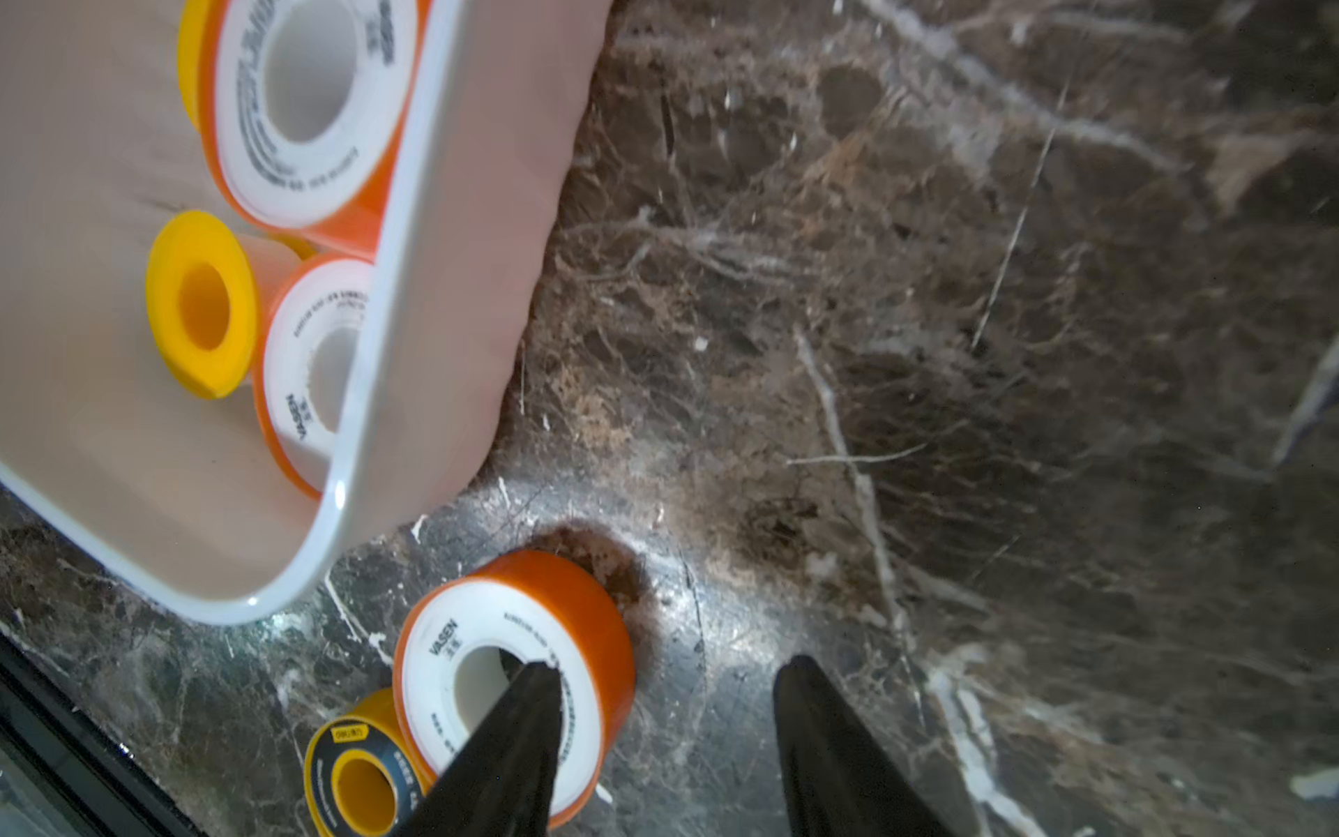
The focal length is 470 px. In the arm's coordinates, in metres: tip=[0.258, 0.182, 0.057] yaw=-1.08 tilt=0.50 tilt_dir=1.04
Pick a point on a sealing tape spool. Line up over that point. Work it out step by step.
Sealing tape spool: pixel (532, 608)
Going straight down, the gripper lands at: (713, 589)
Gap right in the image ≈ -0.046 m
Gap up in the image ≈ -0.001 m
Image right, in the arm's axes = (cos(yaw), sin(yaw)) = (cos(-1.08), sin(-1.08)) = (0.471, -0.882)
Image up, in the arm's axes = (-sin(yaw), cos(yaw)) = (0.882, 0.471)
Move = gap right × image right + gap up × image up = -0.046 × (0.471, -0.882) + (-0.001) × (0.882, 0.471) = (-0.023, 0.040) m
Goal = tip + move = (0.258, 0.182) + (-0.023, 0.040) = (0.235, 0.222) m
Length of the move = √((-0.023)² + 0.040²) = 0.046 m
Lined up before the move (within 0.02 m)? 0.046 ≥ 0.02, so no
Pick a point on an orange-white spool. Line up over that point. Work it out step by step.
Orange-white spool: pixel (304, 68)
Going straight down, the gripper lands at: (713, 589)
Gap right in the image ≈ -0.094 m
Gap up in the image ≈ 0.127 m
Image right, in the arm's axes = (cos(yaw), sin(yaw)) = (cos(-1.08), sin(-1.08)) = (0.471, -0.882)
Image up, in the arm's axes = (-sin(yaw), cos(yaw)) = (0.882, 0.471)
Move = gap right × image right + gap up × image up = -0.094 × (0.471, -0.882) + 0.127 × (0.882, 0.471) = (0.068, 0.143) m
Goal = tip + move = (0.258, 0.182) + (0.068, 0.143) = (0.326, 0.325) m
Length of the move = √(0.068² + 0.143²) = 0.158 m
Lined up before the move (within 0.02 m)? 0.158 ≥ 0.02, so no
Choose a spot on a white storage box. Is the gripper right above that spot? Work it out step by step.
White storage box: pixel (141, 466)
Going straight down, the gripper lands at: (713, 589)
Gap right in the image ≈ -0.169 m
Gap up in the image ≈ 0.032 m
Image right, in the arm's axes = (cos(yaw), sin(yaw)) = (cos(-1.08), sin(-1.08)) = (0.471, -0.882)
Image up, in the arm's axes = (-sin(yaw), cos(yaw)) = (0.882, 0.471)
Move = gap right × image right + gap up × image up = -0.169 × (0.471, -0.882) + 0.032 × (0.882, 0.471) = (-0.051, 0.164) m
Goal = tip + move = (0.258, 0.182) + (-0.051, 0.164) = (0.207, 0.346) m
Length of the move = √((-0.051)² + 0.164²) = 0.172 m
Lined up (within 0.02 m)? 0.172 ≥ 0.02, so no
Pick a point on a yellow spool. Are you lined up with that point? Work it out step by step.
Yellow spool: pixel (216, 274)
Going straight down, the gripper lands at: (713, 589)
Gap right in the image ≈ -0.170 m
Gap up in the image ≈ 0.091 m
Image right, in the arm's axes = (cos(yaw), sin(yaw)) = (cos(-1.08), sin(-1.08)) = (0.471, -0.882)
Image up, in the arm's axes = (-sin(yaw), cos(yaw)) = (0.882, 0.471)
Move = gap right × image right + gap up × image up = -0.170 × (0.471, -0.882) + 0.091 × (0.882, 0.471) = (0.000, 0.193) m
Goal = tip + move = (0.258, 0.182) + (0.000, 0.193) = (0.258, 0.375) m
Length of the move = √(0.000² + 0.193²) = 0.193 m
Lined up (within 0.02 m)? 0.193 ≥ 0.02, so no
